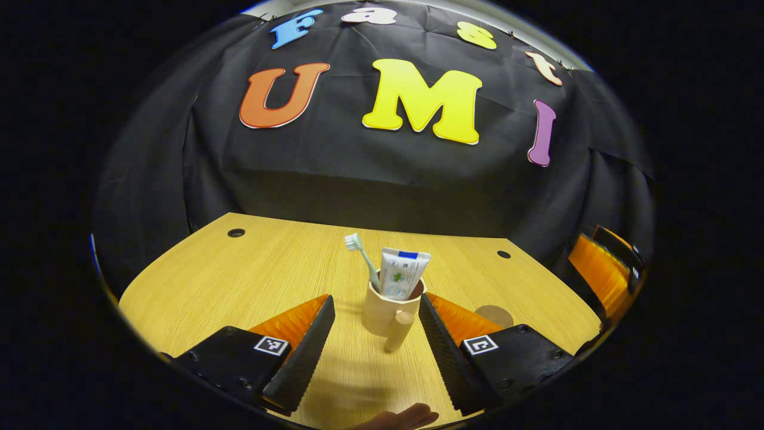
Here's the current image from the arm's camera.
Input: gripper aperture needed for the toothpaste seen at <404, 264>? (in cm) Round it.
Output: 4 centimetres
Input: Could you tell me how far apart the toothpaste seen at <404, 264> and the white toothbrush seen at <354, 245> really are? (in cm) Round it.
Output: 5 centimetres
